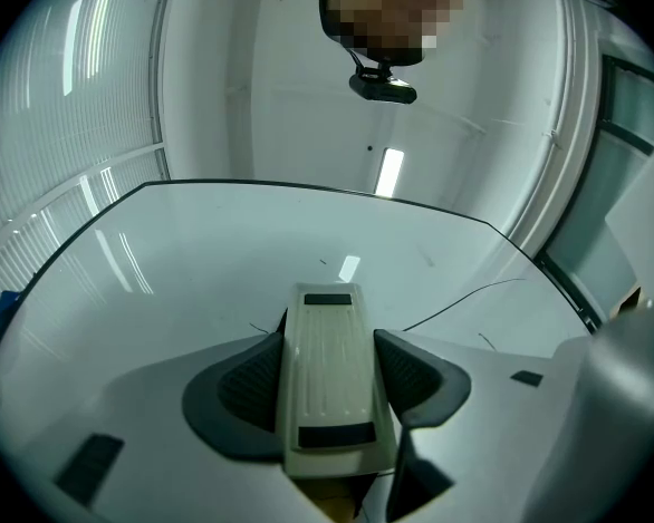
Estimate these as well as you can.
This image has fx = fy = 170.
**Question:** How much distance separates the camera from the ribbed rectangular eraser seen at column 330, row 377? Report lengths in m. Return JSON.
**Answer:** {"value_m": 0.072}

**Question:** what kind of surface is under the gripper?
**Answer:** It's a glossy, light-coloured tabletop with a dark edge.

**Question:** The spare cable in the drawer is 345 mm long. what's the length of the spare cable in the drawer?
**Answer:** The spare cable is 345 mm long.

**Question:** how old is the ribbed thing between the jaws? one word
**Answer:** Unknown

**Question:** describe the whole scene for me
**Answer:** A gripper with two black jaws is around a pale, ribbed rectangular object with a dark strip near each end. Below it is a shiny light tabletop with reflections and a few thin dark marks. White walls, a ribbed translucent panel on the left and a dark-framed glass panel on the right are in the background.

